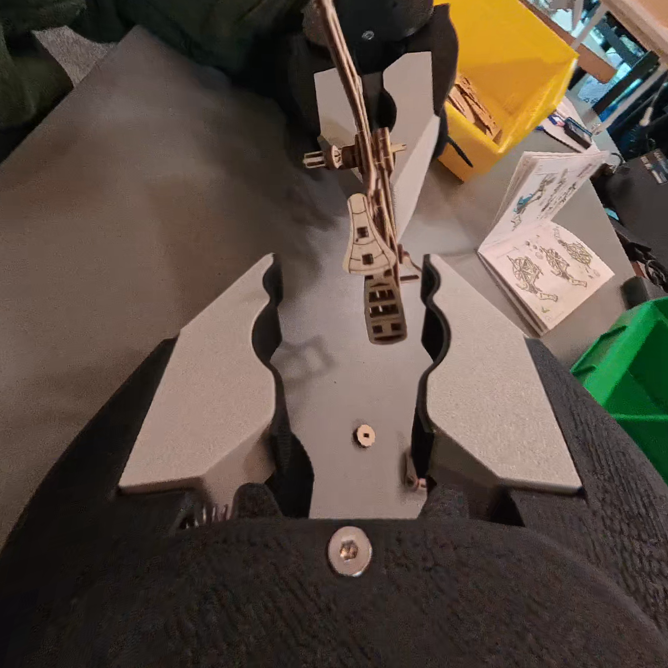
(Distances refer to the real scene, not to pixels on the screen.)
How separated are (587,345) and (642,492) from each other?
1.054 ft

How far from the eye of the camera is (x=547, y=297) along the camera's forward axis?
1.035 ft

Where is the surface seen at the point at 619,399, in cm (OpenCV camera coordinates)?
(24.0, 5.2, 30.9)

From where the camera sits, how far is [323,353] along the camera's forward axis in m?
0.212

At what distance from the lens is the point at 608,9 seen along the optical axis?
1.637 ft

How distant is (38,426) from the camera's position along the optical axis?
14.9cm

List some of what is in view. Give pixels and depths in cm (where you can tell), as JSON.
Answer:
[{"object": "open illustrated paper booklet", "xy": [545, 269], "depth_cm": 33.7}, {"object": "grey tabletop", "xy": [108, 230], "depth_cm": 19.0}, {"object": "yellow plastic bin", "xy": [511, 37], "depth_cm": 44.1}, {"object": "flat wooden model assembly", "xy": [378, 230]}]

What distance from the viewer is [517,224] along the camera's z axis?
1.066 feet

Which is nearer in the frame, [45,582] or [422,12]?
[45,582]

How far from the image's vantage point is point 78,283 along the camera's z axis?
17.4cm

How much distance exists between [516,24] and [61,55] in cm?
51.2

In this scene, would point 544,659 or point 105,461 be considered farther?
point 105,461

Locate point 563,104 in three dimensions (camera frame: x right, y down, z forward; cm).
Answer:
(42.4, -42.1, 61.9)

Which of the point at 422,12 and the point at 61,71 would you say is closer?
the point at 422,12

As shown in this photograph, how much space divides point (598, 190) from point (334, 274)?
65.2cm

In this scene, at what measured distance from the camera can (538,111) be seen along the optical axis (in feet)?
1.011

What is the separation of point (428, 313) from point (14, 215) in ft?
0.629

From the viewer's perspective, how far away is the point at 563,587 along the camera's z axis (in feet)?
0.162
